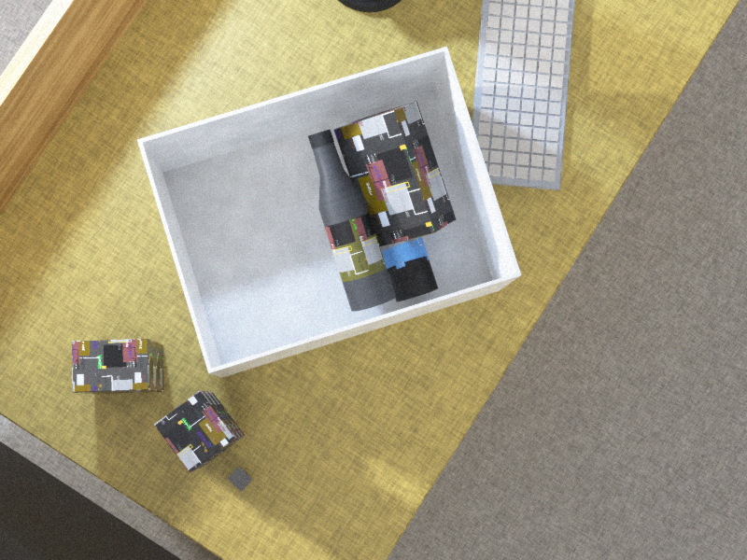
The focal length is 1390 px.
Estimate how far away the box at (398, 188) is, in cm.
176.4
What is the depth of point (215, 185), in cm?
192.8
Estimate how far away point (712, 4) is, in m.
1.979
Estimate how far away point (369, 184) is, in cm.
179.1
